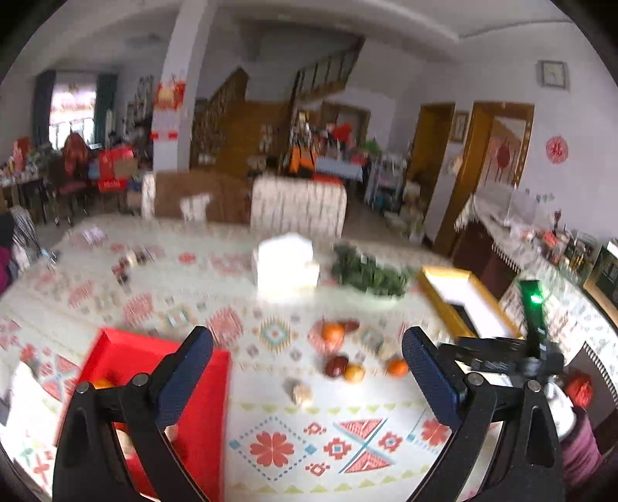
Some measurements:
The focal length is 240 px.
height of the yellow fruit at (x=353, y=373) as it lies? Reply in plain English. The yellow fruit at (x=353, y=373) rises 2.8 cm from the table.
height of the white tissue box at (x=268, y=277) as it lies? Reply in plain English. The white tissue box at (x=268, y=277) rises 5.3 cm from the table.
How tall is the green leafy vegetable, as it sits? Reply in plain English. As it sits, the green leafy vegetable is 6.1 cm tall.
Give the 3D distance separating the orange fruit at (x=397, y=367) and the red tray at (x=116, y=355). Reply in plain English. The segment joining the orange fruit at (x=397, y=367) and the red tray at (x=116, y=355) has a length of 46.7 cm.
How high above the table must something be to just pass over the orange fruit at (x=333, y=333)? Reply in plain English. The top of the orange fruit at (x=333, y=333) is 3.0 cm above the table.
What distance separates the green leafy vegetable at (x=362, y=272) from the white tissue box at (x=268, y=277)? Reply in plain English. The distance separating the green leafy vegetable at (x=362, y=272) and the white tissue box at (x=268, y=277) is roughly 21.5 cm.
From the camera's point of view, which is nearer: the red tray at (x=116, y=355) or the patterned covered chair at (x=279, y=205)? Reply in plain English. Of the red tray at (x=116, y=355) and the patterned covered chair at (x=279, y=205), the camera is closer to the red tray.
